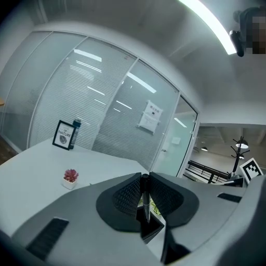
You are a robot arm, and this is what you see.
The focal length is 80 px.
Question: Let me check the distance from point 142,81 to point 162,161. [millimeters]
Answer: 2075 millimeters.

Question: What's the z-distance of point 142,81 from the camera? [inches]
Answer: 47.9 inches.

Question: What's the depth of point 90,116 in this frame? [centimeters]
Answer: 103.2 centimeters.

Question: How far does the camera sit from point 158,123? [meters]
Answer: 1.361 meters.

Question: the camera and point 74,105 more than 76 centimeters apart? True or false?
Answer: True.

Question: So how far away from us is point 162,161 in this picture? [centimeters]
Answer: 209.3 centimeters.

